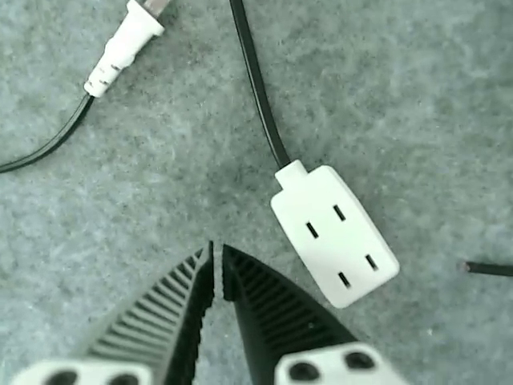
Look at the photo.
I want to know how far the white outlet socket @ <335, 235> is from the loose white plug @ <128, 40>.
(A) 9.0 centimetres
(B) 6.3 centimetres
A
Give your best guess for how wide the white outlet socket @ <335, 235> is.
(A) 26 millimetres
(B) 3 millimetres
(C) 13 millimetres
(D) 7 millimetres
A
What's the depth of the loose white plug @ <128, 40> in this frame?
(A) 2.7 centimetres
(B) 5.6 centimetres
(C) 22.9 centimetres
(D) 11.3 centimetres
D
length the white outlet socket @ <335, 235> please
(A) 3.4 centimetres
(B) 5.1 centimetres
B
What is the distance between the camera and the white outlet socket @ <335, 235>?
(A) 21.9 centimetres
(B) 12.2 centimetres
B
